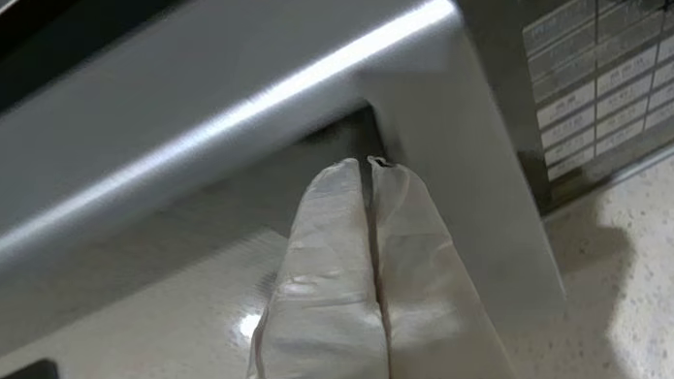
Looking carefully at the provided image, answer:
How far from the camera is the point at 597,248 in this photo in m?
0.342

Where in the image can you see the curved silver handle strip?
[302,83]

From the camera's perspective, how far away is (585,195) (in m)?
0.350

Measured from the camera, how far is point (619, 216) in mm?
343

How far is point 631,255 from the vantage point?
0.335 meters

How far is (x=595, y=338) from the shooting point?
1.080ft

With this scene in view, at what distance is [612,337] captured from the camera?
1.072 ft

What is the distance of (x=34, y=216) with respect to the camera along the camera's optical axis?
4.65 inches

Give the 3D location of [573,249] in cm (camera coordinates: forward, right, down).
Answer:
(34.7, 12.9, 3.3)

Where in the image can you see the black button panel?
[631,32]

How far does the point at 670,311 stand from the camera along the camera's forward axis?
0.322 metres
